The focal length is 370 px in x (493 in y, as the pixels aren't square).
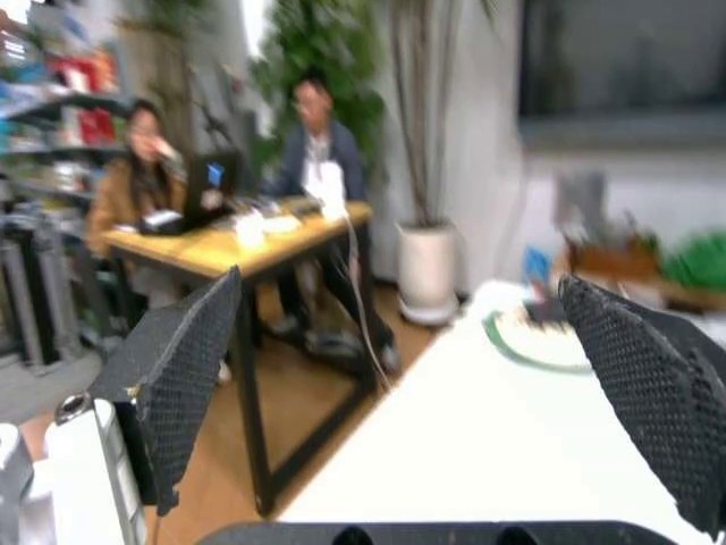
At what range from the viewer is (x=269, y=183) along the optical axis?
2.239 meters

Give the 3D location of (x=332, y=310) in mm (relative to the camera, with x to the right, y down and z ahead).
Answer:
(-166, 170, 2252)

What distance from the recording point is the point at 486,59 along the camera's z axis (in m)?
2.248

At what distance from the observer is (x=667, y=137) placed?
180.4cm

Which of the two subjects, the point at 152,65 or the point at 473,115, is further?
the point at 152,65

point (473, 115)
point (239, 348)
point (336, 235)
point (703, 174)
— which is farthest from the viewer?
point (473, 115)

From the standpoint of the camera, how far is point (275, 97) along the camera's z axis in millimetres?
2601

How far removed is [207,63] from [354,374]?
8.506 ft

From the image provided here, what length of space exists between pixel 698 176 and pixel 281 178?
85.20 inches

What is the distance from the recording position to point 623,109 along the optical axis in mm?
1793

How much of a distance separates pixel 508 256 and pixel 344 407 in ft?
4.452

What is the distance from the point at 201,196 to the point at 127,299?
1.892ft

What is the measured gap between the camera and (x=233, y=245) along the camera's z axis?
1.325m

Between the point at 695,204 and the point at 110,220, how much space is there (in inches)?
113.28

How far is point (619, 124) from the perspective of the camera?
1791 millimetres

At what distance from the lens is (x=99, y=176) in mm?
2373

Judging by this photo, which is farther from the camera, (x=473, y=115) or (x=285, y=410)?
(x=473, y=115)

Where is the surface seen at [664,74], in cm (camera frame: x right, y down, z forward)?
(139.6, -68.3, 167.7)

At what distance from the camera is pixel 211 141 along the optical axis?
130.95 inches

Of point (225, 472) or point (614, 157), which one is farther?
point (614, 157)

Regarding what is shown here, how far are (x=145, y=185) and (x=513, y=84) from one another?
209.7 centimetres

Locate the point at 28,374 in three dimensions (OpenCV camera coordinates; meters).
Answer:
(-2.097, 0.479, 2.303)

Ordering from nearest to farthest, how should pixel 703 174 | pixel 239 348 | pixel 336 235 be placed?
1. pixel 239 348
2. pixel 336 235
3. pixel 703 174
